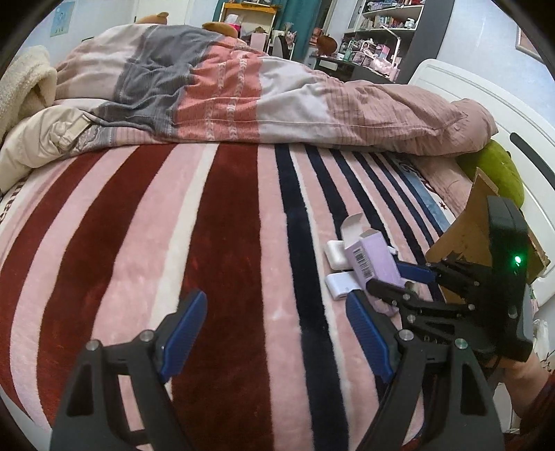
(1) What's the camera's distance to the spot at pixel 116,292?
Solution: The spot at pixel 116,292 has a depth from the camera of 14.7 cm.
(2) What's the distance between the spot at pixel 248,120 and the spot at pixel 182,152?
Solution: The spot at pixel 182,152 lies at a distance from the spot at pixel 248,120 of about 13.7 cm.
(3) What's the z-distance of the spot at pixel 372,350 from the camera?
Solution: The depth at the spot at pixel 372,350 is 7.7 cm.
